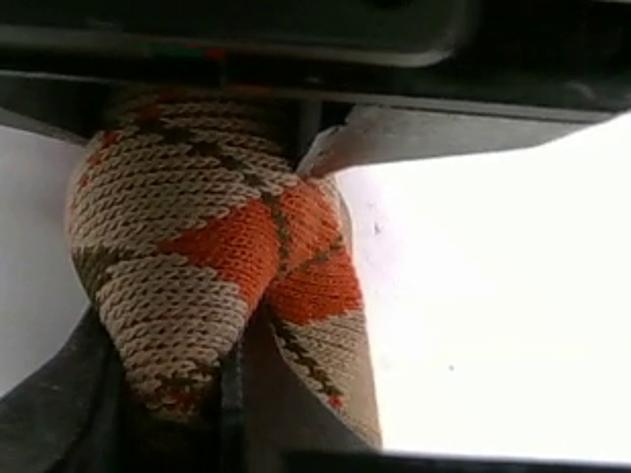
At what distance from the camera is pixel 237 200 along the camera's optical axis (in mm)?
111

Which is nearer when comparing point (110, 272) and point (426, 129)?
point (426, 129)

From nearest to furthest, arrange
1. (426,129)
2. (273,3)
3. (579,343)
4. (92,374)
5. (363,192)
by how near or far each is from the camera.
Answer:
(273,3), (426,129), (92,374), (363,192), (579,343)

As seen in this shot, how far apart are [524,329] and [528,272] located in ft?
0.047

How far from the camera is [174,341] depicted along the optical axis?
0.104m

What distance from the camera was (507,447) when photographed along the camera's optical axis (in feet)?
0.647

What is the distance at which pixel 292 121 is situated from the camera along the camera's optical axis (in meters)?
0.116

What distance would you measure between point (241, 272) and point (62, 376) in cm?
2.8

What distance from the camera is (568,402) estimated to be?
0.208 meters

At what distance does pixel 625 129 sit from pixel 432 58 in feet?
0.668

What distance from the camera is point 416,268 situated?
19.2cm

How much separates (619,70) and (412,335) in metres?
0.136

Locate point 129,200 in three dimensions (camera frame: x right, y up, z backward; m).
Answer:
(-0.026, 0.005, -0.109)

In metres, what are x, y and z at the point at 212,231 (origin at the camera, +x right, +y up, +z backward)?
(-0.014, 0.001, -0.109)

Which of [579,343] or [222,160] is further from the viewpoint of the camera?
[579,343]

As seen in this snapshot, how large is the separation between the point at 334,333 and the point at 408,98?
0.081 m

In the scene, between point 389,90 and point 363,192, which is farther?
point 363,192

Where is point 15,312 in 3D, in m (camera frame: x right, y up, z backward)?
(-0.057, -0.015, -0.147)

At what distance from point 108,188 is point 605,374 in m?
0.152

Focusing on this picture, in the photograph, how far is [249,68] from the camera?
5.7 centimetres

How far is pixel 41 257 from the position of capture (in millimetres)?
151

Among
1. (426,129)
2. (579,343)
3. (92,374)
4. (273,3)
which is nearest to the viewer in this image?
(273,3)

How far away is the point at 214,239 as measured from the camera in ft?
0.357
